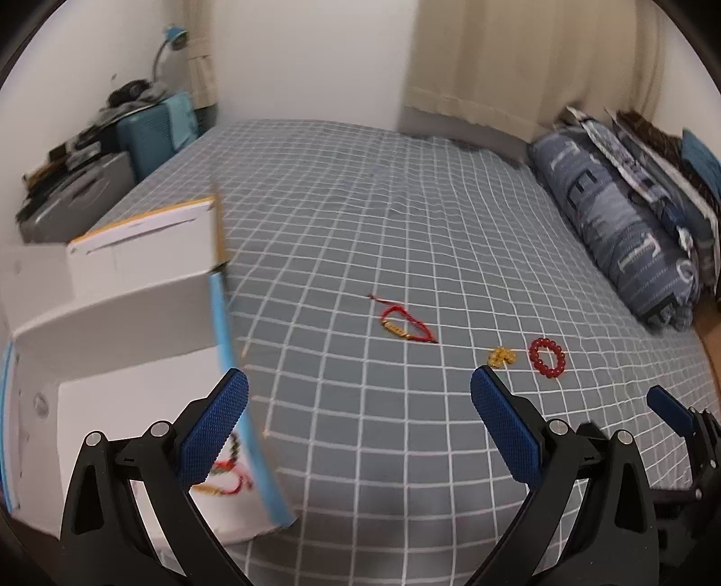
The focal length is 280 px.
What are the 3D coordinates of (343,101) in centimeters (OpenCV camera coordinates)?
(-6.0, -78.3, 91.6)

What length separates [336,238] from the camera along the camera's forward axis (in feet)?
1.688

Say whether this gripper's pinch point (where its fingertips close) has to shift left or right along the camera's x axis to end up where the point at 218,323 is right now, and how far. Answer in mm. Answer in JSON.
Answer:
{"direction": "left", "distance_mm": 113}

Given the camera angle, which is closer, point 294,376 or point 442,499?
point 442,499

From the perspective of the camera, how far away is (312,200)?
0.618 metres

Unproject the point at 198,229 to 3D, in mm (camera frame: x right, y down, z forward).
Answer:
(-274, -114, 410)

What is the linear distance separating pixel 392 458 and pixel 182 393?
24.5cm

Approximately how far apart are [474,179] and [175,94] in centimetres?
123.3

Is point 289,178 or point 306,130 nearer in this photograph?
point 289,178

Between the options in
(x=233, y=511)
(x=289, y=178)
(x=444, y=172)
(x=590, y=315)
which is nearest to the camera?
(x=233, y=511)

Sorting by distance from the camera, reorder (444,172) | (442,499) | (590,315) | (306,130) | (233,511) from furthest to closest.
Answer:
(306,130) → (444,172) → (590,315) → (442,499) → (233,511)

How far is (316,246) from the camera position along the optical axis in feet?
1.602

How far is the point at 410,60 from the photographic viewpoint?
75.2 centimetres

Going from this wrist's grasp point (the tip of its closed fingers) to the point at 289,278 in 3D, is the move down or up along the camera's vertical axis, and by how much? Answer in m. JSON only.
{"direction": "up", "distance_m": 0.062}

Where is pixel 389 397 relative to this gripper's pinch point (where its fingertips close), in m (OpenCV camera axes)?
(0.035, 0.080, 0.165)

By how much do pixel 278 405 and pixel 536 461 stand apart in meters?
0.270

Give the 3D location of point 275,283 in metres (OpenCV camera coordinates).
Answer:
(-0.124, -0.019, 0.405)

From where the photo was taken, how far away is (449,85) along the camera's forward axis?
2.455ft

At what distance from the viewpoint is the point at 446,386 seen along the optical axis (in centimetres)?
31.1

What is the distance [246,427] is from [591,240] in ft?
3.110

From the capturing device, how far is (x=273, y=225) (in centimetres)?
52.7

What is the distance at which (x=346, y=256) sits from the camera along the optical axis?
0.476 metres

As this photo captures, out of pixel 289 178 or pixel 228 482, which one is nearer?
pixel 228 482

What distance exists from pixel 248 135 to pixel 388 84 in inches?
22.80

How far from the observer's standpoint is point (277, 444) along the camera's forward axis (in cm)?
24.8

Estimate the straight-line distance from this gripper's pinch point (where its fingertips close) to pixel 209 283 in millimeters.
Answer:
189

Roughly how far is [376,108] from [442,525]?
4.009 feet
